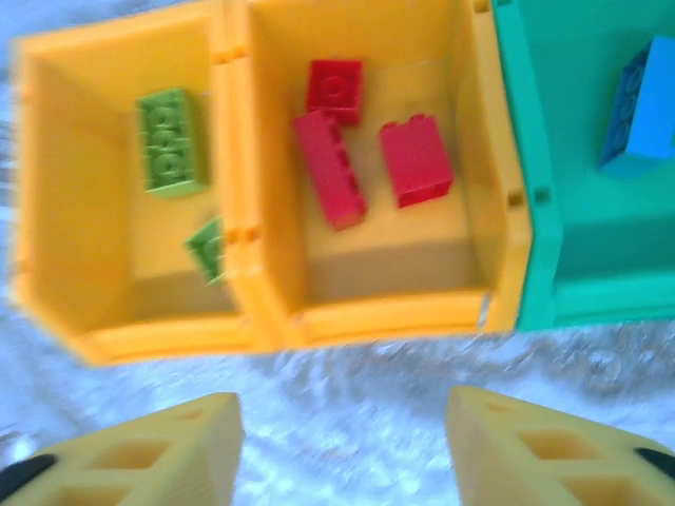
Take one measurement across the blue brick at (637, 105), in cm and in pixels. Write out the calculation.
Actual size ~ 6.5 cm
Endpoints: (637, 55), (637, 174)
Size in the image = 174 - 55 = 119 px
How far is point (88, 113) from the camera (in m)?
0.25
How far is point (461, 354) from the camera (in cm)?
23.7
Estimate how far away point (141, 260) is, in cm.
27.3
